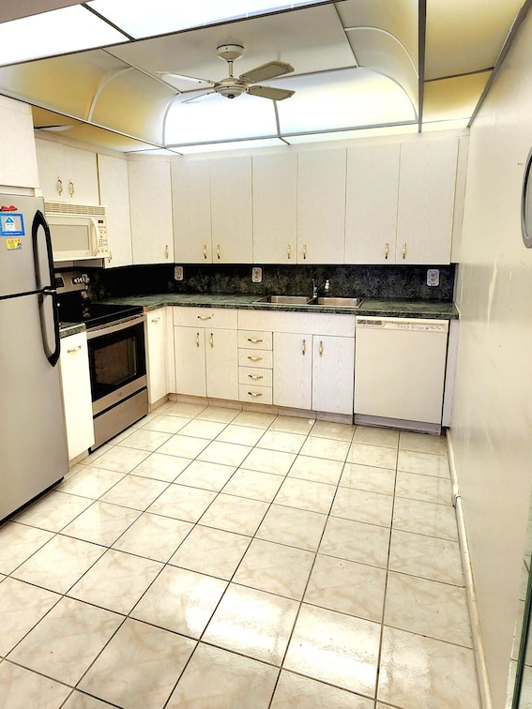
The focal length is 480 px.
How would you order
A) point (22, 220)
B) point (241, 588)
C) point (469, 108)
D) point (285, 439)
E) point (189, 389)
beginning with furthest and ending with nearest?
point (189, 389), point (285, 439), point (469, 108), point (22, 220), point (241, 588)

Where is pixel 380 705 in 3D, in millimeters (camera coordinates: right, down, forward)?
(376, 1154, 1562)

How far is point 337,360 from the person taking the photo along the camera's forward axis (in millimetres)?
3894

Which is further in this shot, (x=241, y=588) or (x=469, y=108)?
(x=469, y=108)

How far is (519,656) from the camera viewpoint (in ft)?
3.62

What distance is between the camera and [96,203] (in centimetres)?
390

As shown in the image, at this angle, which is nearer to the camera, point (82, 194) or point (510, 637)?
point (510, 637)

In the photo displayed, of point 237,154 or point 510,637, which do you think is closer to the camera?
point 510,637

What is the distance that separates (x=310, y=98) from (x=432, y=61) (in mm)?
1166

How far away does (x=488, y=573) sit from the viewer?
5.60 feet

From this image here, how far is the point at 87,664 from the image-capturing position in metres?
1.70

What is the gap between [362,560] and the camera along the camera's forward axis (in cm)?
230

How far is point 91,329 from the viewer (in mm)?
3321

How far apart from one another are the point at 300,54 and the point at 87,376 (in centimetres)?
234

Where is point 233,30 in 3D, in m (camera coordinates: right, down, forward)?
(-0.16, -1.55, 2.38)

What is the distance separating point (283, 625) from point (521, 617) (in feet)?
3.37

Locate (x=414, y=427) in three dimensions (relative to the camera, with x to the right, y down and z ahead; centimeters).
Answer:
(116, 57, 381)

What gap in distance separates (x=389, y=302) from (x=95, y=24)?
2.86 metres

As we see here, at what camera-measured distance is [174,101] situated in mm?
3501

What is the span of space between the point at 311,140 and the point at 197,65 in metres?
1.31

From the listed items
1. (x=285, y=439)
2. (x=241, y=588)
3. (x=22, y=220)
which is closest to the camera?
(x=241, y=588)

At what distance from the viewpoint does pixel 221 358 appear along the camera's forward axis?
425 centimetres

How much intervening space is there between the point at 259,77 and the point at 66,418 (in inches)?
88.4
